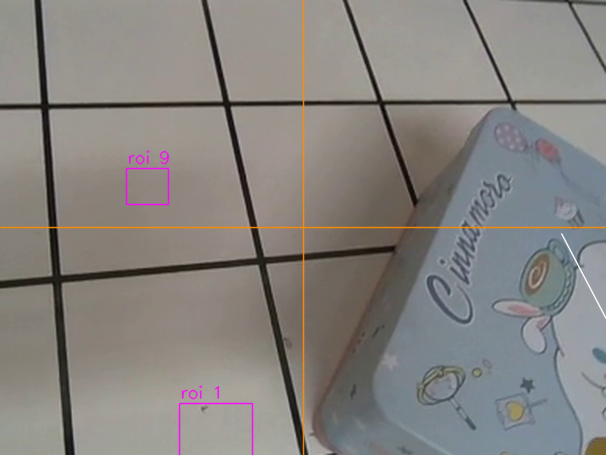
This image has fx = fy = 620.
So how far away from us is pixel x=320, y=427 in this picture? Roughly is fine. 27 centimetres
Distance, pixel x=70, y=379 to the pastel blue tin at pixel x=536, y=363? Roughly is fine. 19 centimetres
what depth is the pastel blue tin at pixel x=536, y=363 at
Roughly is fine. 24 centimetres
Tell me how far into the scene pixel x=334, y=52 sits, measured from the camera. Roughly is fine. 40 centimetres
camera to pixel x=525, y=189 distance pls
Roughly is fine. 29 centimetres
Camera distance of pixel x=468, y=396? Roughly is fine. 23 centimetres
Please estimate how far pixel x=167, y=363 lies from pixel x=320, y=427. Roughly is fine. 7 centimetres
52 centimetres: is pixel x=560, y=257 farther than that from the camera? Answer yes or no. No
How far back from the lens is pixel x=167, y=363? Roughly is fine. 28 centimetres
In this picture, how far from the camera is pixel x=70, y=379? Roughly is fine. 26 centimetres
